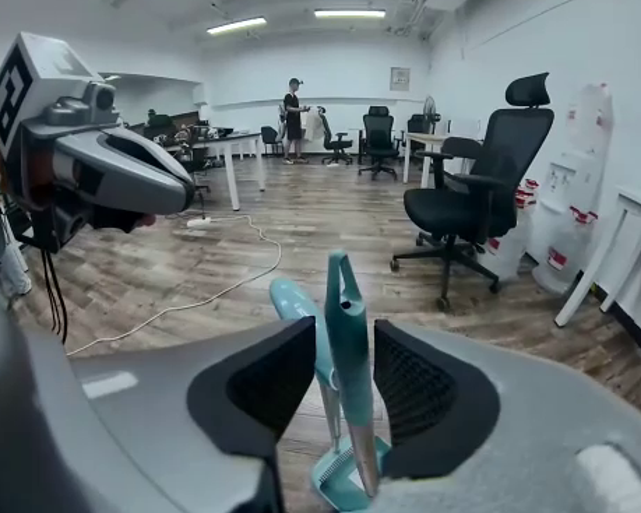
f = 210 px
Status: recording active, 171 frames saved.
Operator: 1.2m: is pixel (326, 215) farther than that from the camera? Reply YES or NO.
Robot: YES
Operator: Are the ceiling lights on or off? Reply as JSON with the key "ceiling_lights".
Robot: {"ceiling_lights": "on"}
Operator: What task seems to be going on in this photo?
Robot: A gripper is taking hold of a teal-handled tool from a broom and dustpan set.
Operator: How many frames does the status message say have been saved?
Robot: 171 frames
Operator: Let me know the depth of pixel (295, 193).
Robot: around 2.56m
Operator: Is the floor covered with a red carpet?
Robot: No, it isn't.
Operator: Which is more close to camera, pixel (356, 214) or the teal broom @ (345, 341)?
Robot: the teal broom @ (345, 341)
